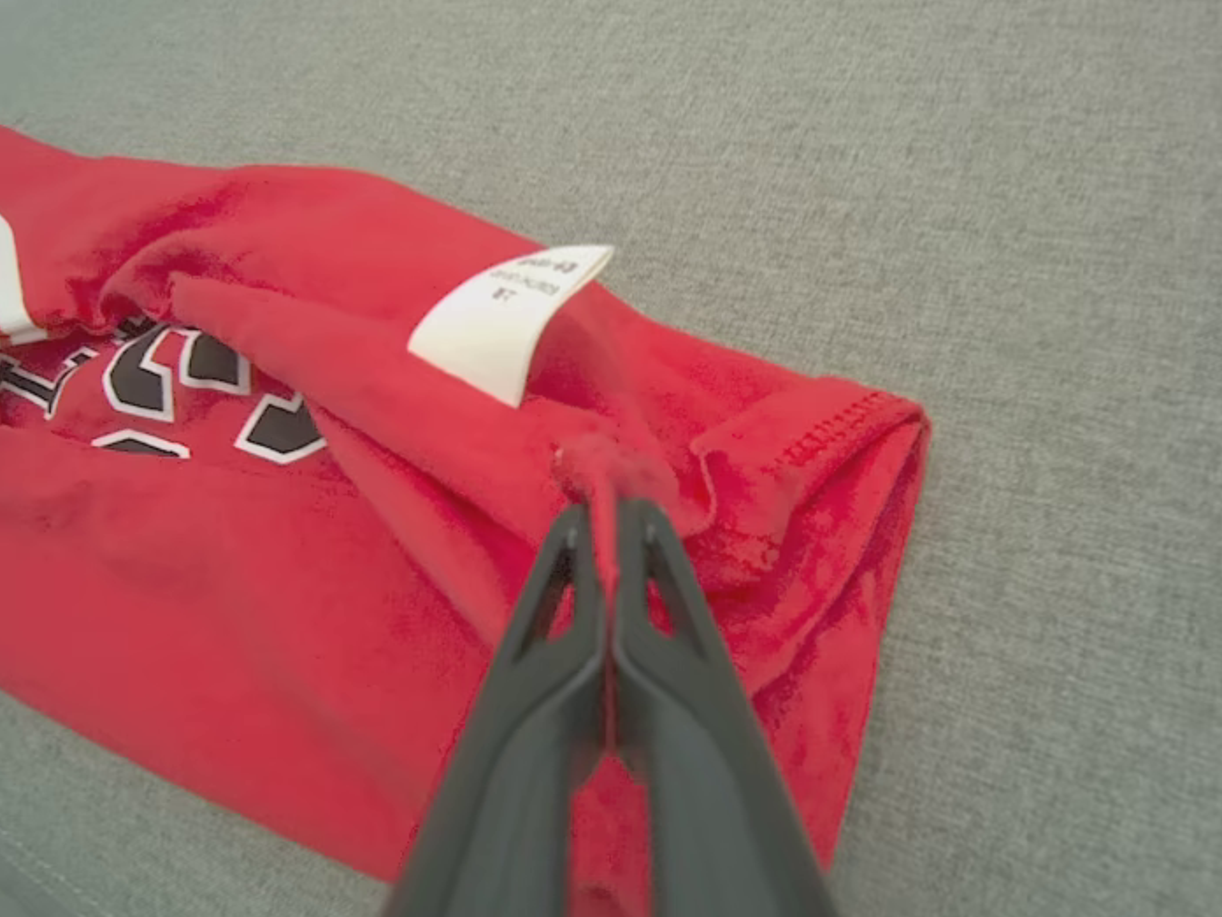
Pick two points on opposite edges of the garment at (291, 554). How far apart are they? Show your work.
True span: about 15.1 cm
Edge pixels: (192, 789), (440, 204)
Span in pixels = sqrt((440 - 192)^2 + (789 - 204)^2) = 635 px
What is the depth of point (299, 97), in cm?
32.3
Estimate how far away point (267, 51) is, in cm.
35.3
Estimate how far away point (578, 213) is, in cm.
24.1
